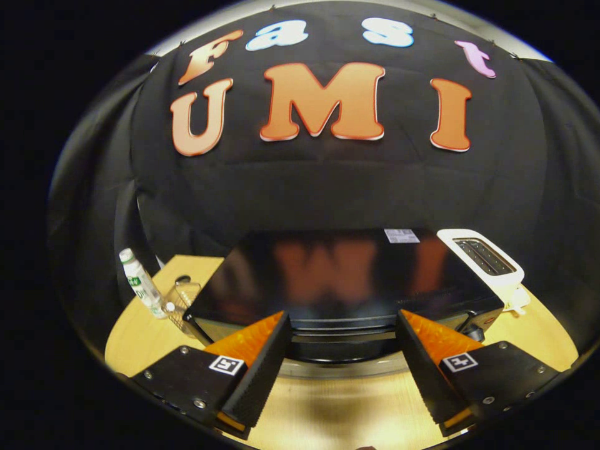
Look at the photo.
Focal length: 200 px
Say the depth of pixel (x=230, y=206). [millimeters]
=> 653 millimeters.
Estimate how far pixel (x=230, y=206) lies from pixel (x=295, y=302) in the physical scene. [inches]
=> 22.0 inches.
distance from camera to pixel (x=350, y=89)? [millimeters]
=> 433 millimeters.
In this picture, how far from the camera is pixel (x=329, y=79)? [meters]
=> 0.431 meters.
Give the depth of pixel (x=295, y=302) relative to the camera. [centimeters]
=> 16.4 centimeters.
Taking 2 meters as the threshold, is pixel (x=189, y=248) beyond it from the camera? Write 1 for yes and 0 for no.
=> 0
